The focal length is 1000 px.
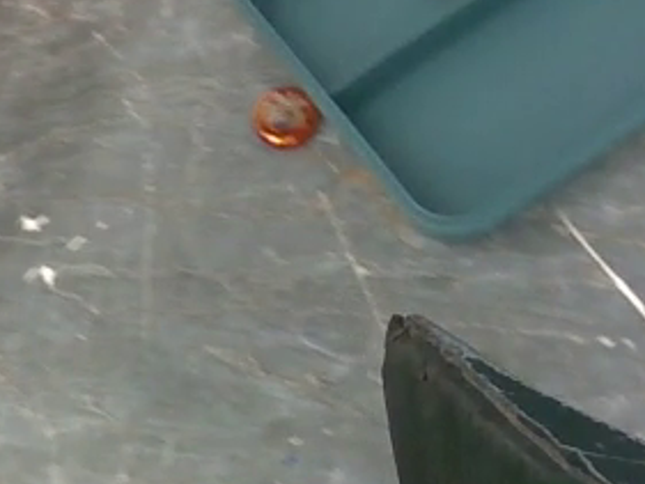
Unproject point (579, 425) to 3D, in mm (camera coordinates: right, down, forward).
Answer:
(25, 18, 105)

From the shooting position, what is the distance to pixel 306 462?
0.363 m

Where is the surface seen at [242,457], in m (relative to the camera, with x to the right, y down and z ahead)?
(-0.030, 0.079, 0.366)

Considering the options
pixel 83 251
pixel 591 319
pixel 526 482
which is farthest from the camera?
pixel 83 251

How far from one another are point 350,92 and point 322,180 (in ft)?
0.118

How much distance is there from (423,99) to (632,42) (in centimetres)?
8.1

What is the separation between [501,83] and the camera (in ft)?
1.320

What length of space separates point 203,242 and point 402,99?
9.8 centimetres

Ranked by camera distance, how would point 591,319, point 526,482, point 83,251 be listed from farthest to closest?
point 83,251 → point 591,319 → point 526,482

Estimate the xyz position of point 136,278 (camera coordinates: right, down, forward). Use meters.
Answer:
(-0.075, 0.015, 0.394)

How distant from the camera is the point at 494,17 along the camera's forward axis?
1.353ft

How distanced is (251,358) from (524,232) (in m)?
0.112

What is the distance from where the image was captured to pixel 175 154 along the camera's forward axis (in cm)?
41.1

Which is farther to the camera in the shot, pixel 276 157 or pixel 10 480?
pixel 276 157

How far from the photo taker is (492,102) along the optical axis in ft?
1.313

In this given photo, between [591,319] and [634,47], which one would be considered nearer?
[591,319]

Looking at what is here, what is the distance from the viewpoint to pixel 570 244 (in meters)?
0.381

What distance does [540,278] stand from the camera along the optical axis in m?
0.378

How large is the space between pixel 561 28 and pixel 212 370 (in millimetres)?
191

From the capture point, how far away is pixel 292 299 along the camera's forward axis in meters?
0.385

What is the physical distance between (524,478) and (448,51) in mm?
330

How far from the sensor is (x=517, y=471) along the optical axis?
0.319 ft
